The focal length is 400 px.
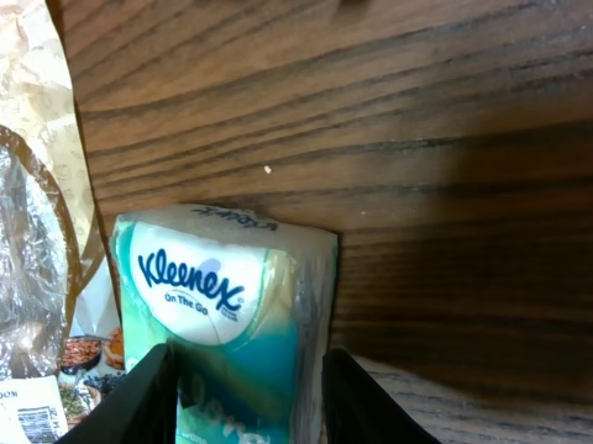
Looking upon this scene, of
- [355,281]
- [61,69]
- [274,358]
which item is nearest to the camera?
[274,358]

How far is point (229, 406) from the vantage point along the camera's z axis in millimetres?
86

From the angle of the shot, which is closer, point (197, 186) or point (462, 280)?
point (462, 280)

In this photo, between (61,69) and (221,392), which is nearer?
(221,392)

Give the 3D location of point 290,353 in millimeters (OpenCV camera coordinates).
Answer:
(-1, 27, 81)

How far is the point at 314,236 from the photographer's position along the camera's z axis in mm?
94

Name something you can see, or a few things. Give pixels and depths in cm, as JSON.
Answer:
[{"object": "small Kleenex tissue pack", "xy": [221, 302], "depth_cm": 8.2}]

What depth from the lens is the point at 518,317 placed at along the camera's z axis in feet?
0.291

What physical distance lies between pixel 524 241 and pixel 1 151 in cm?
15.4

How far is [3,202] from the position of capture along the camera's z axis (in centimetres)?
13.2

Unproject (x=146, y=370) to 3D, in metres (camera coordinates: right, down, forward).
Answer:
(-0.030, 0.029, 0.076)

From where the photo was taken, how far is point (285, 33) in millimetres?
97

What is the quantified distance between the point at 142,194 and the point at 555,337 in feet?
0.377

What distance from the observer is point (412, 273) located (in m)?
0.096

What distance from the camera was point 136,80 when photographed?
11.8 cm

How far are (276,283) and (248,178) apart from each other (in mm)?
40

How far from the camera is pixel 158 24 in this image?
11.1 cm

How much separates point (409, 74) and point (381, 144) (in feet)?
0.052
